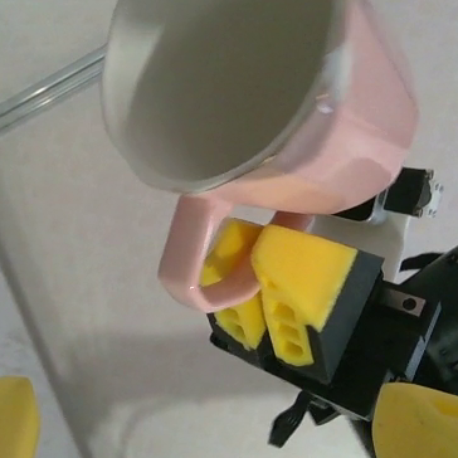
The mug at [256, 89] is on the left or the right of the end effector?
Right

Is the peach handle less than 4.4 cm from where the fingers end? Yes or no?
No

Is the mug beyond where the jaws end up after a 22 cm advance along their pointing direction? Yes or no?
No

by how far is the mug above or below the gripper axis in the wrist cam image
4.1 cm up

